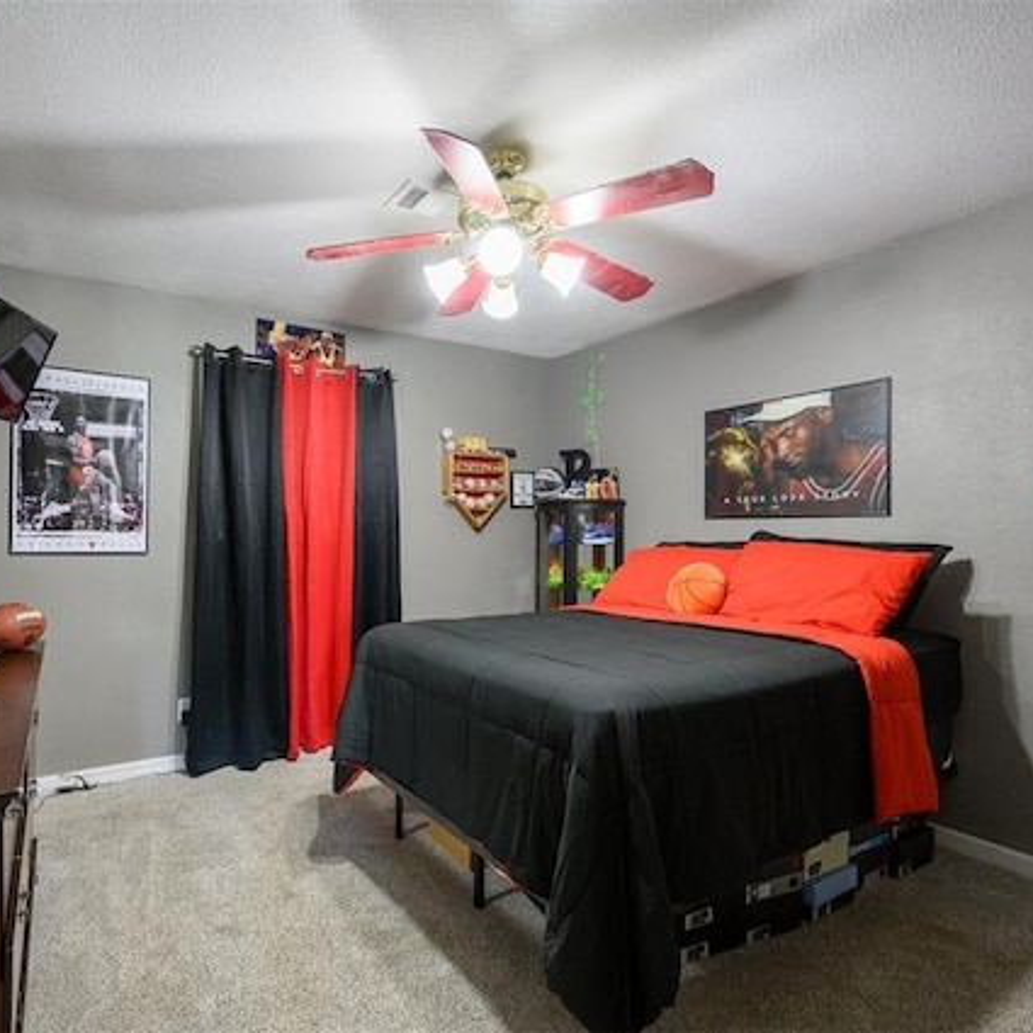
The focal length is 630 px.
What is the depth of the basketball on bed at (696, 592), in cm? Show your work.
Opposite edges: (666, 589), (727, 589)
Real span ~ 27.4 cm
Span in the image = 727 - 666 = 61 px
Distance = focal length * real span / span in the image = 630 * 27.4 / 61 = 283.0 cm
